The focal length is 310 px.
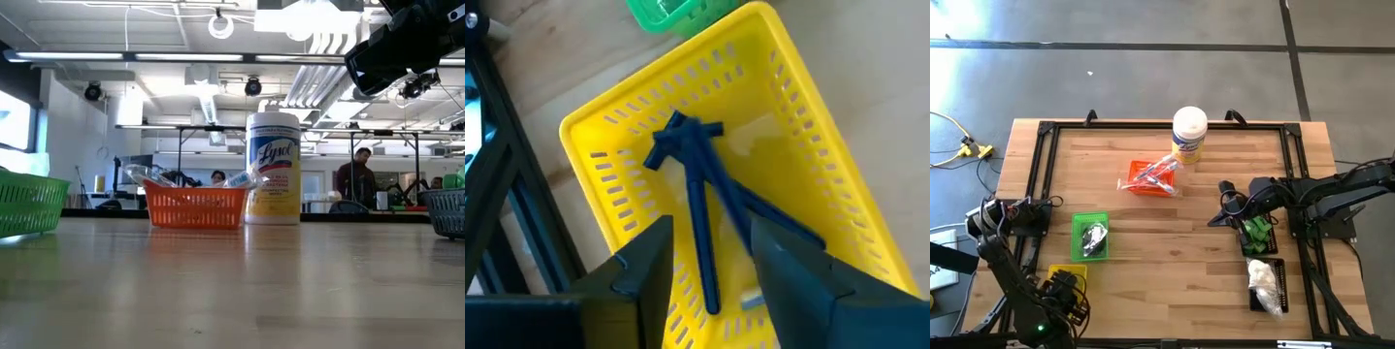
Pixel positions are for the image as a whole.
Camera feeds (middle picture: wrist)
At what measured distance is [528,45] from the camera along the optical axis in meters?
0.222

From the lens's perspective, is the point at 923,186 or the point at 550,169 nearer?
the point at 923,186

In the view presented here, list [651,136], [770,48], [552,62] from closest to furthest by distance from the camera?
1. [770,48]
2. [651,136]
3. [552,62]

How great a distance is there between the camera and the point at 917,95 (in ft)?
0.564

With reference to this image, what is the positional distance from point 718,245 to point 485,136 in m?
0.171

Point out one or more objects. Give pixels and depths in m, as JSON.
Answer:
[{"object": "yellow tray", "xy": [797, 116], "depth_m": 0.159}, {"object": "black frame rail", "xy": [477, 184], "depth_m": 0.176}]

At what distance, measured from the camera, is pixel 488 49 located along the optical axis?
0.747ft

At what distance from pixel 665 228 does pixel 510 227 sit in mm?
207

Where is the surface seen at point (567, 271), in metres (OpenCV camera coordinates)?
(-0.092, 0.069, 0.216)

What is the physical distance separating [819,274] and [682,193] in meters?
0.142

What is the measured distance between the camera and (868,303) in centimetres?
4.9

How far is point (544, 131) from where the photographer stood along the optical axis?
0.744ft

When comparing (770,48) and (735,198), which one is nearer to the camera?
(770,48)

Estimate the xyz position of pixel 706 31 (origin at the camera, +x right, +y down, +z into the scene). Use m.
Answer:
(0.004, -0.064, 0.140)

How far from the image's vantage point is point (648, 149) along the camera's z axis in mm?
198

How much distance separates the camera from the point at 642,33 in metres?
0.202

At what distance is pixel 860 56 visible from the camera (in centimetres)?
17.6

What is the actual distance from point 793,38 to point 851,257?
5.05 inches
